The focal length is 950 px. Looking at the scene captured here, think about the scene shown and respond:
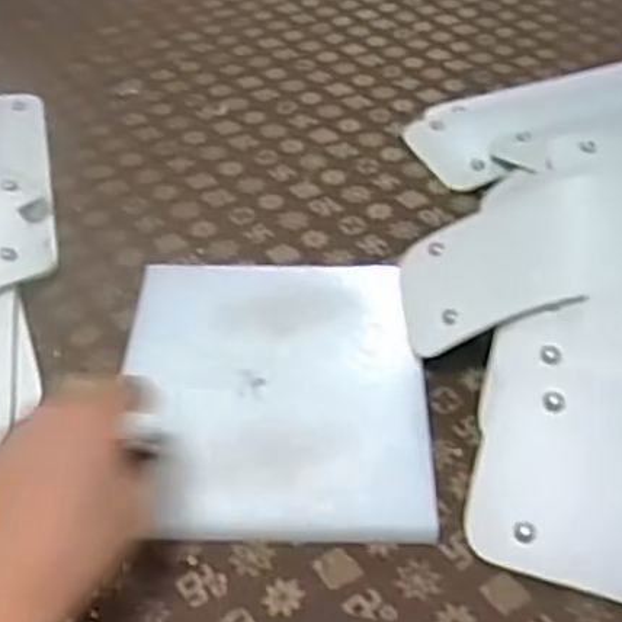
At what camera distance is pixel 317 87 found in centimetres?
94.7

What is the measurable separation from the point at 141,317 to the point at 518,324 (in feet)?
0.849

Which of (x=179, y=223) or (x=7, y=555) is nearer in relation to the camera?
(x=7, y=555)

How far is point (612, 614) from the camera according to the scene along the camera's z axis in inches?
20.61

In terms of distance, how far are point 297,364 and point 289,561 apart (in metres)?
0.140

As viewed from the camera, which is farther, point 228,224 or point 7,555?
point 228,224

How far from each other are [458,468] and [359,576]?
3.83 inches

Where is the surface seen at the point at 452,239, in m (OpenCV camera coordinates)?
(0.104, -0.053, 0.699)

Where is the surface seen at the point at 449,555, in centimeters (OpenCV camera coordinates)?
(7.9, 14.0, 55.0)

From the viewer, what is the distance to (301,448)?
592 millimetres

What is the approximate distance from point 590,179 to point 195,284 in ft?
1.008

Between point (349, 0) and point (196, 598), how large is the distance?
30.68 inches

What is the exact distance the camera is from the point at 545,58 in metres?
0.992

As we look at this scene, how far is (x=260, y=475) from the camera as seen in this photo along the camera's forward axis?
0.578 metres

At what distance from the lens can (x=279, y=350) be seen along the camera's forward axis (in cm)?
64.4

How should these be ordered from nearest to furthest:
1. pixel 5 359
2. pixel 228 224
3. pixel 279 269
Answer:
pixel 5 359 → pixel 279 269 → pixel 228 224

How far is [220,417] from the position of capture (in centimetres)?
60.6

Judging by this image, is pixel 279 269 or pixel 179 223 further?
pixel 179 223

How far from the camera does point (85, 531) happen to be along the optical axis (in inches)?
17.28

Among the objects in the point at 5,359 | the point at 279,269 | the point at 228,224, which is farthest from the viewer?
the point at 228,224

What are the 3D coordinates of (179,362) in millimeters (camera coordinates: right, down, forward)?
(-87, 34, 634)

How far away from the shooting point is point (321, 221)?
0.783m

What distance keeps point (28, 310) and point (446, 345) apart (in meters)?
0.302
